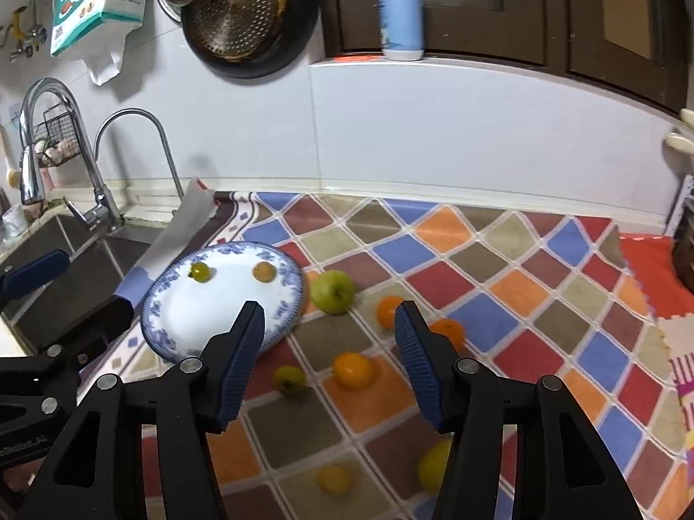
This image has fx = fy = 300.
Would the big yellow-green fruit at pixel column 432, row 464 lead if the big yellow-green fruit at pixel column 432, row 464 and the green fruit at pixel column 334, row 287 got reeled in toward the camera together?
Answer: Yes
Sweeping a ruler's edge bottom-to-top across the picture, which object does it meet first, the green fruit at pixel column 334, row 287 or the big yellow-green fruit at pixel column 432, row 464?
Answer: The big yellow-green fruit
